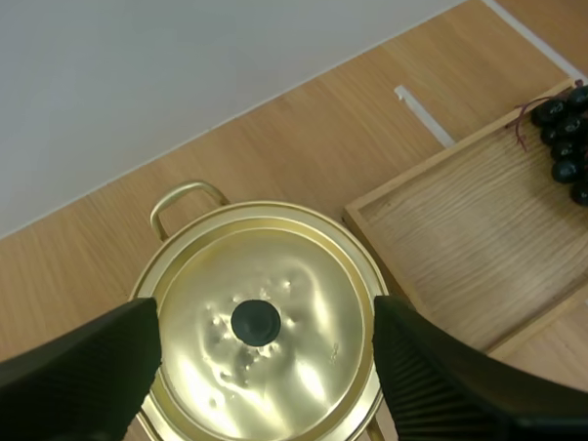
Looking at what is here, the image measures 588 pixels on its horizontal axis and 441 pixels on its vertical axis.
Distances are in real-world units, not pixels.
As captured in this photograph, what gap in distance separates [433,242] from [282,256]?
0.139 meters

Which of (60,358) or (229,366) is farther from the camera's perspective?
(229,366)

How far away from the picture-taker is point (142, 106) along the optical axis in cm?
31.1

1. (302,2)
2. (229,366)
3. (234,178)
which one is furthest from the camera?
(234,178)

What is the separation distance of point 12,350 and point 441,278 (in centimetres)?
35.5

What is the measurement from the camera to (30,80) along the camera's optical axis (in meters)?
0.247

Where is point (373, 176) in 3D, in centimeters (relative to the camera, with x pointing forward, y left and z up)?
(35.3, -7.4, 4.2)

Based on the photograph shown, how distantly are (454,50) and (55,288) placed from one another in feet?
1.494

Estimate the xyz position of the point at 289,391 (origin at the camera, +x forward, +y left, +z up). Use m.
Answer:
(0.225, 0.003, -0.101)

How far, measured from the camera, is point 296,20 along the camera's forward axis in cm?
32.2

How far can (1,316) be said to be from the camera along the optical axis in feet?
1.064

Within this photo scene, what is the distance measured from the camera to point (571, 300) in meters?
0.281

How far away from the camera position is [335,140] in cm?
36.9

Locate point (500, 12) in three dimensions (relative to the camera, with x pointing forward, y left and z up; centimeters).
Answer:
(41.7, -23.4, 23.7)

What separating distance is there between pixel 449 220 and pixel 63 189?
0.342m

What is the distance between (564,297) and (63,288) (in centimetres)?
41.3

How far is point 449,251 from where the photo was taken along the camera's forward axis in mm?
314

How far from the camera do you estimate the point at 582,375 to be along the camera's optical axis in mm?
278

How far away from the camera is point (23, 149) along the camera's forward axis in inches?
11.29

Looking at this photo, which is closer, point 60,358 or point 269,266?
point 60,358

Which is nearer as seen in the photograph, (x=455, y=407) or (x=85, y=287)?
(x=455, y=407)

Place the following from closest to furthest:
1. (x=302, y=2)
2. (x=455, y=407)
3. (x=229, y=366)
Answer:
1. (x=455, y=407)
2. (x=229, y=366)
3. (x=302, y=2)

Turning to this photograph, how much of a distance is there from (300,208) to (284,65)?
0.171 metres
